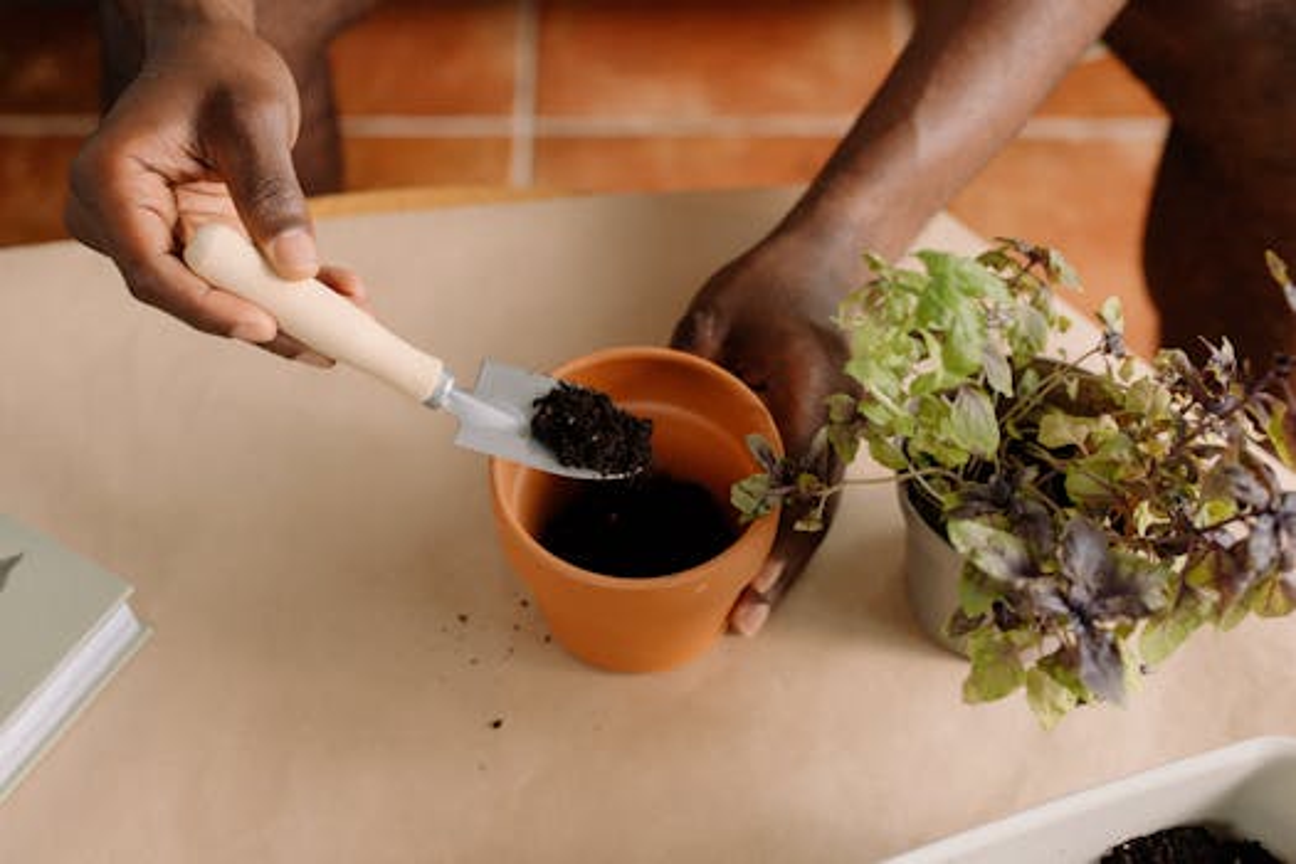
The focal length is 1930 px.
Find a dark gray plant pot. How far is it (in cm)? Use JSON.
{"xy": [929, 573], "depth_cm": 84.2}
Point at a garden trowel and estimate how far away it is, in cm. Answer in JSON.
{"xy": [383, 354], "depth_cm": 81.4}
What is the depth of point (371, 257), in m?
1.032
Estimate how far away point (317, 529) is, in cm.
92.3
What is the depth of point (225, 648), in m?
0.880
